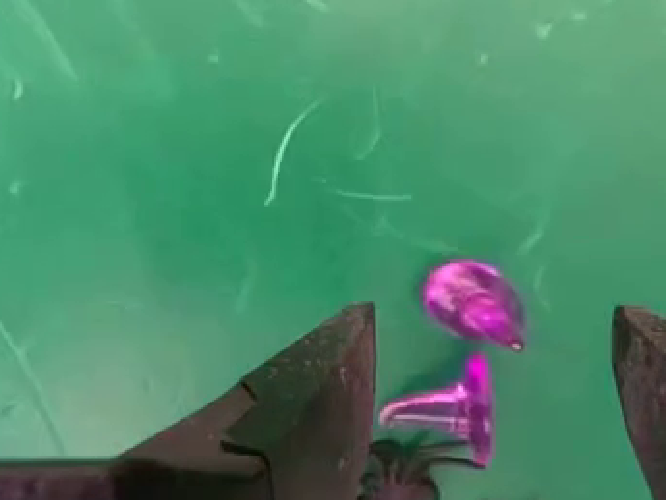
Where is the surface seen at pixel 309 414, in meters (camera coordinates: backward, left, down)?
(-0.070, 0.002, 0.018)

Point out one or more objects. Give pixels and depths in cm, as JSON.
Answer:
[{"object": "spider", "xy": [398, 491], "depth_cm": 13.1}]

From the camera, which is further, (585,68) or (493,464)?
(493,464)

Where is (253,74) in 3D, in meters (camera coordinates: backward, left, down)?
(-0.105, 0.013, -0.029)

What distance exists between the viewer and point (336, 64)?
0.106m

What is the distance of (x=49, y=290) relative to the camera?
111 mm

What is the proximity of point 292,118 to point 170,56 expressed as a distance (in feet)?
0.069

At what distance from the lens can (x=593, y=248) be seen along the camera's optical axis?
0.412 feet

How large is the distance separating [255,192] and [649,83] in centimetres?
8.0

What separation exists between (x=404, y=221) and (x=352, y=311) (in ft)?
0.074

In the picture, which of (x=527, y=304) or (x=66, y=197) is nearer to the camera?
(x=66, y=197)

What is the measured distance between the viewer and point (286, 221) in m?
0.113

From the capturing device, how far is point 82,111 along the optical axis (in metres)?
0.103

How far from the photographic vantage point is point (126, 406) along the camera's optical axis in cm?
11.9

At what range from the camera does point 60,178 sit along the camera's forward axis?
10.6 centimetres

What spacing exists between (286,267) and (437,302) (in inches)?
1.17

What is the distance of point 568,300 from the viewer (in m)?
0.128
